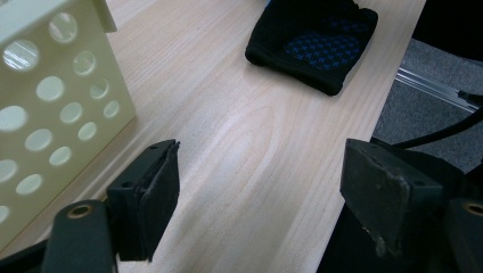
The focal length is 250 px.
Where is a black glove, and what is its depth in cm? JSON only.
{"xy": [312, 33], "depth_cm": 18.4}
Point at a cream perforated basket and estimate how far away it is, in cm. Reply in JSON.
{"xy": [67, 108], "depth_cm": 9.7}
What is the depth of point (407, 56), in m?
1.236
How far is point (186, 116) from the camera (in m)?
0.149
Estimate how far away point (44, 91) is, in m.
0.084
